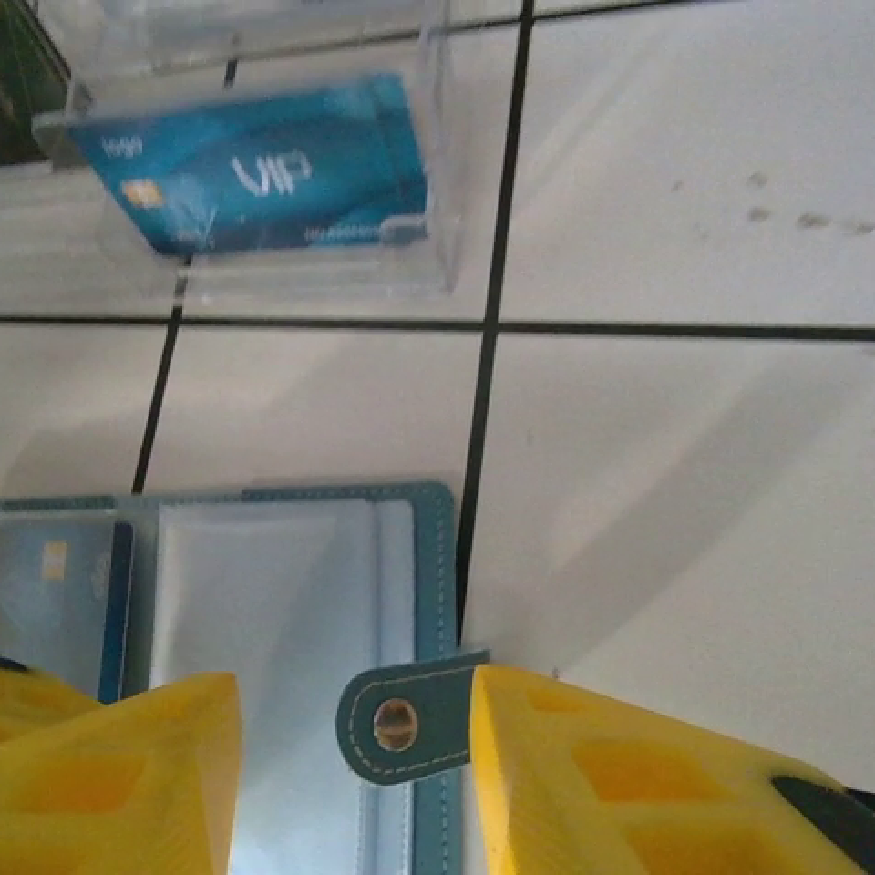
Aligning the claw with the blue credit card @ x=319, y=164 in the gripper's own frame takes 0.007 meters left and 0.055 meters up.
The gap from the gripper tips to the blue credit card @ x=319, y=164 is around 0.138 meters.
